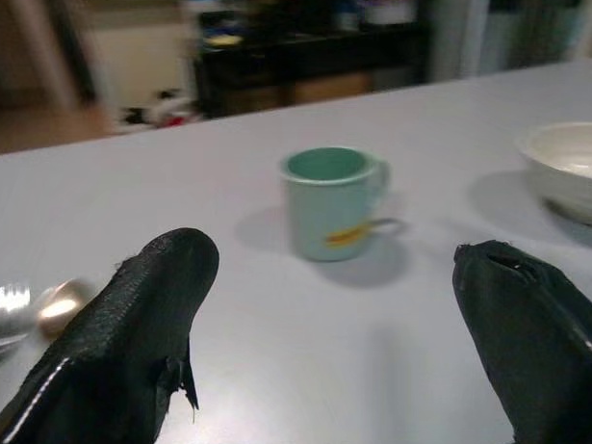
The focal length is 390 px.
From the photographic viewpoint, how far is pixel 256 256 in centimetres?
37.0

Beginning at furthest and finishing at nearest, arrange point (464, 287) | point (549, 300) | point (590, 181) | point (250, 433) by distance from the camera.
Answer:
point (590, 181) > point (250, 433) > point (464, 287) > point (549, 300)

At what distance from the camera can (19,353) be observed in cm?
29.1

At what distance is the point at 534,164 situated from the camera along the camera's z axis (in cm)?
37.0

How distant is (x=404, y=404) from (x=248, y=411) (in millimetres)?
95

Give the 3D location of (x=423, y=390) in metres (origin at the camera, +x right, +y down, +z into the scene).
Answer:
(0.079, 0.105, 0.242)

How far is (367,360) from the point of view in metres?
0.264

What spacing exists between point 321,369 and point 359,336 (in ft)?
0.130

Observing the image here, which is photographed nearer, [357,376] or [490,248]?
[490,248]

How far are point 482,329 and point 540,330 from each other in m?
0.019

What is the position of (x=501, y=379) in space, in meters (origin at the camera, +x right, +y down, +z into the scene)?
(0.043, 0.033, 0.080)

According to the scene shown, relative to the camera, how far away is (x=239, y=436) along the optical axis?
8.93 inches

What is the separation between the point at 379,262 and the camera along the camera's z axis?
350 mm

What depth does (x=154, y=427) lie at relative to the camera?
0.232 feet

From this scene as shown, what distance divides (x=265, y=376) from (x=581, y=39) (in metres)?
1.220

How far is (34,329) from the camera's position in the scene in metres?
0.311

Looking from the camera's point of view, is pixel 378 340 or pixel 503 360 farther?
pixel 378 340

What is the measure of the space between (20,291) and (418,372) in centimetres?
34.5

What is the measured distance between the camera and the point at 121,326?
61 mm

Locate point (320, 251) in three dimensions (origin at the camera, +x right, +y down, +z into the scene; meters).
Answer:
(0.021, 0.026, 0.340)

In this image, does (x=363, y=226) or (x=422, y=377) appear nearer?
(x=422, y=377)

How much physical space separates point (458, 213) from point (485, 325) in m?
0.346

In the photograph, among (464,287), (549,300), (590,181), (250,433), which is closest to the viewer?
(549,300)
